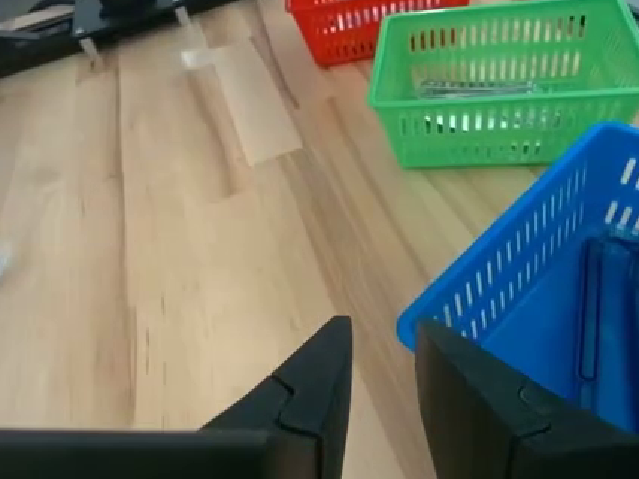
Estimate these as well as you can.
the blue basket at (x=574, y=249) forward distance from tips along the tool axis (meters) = 0.14
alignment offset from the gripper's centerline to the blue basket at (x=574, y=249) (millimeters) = right by 105 / down by 30
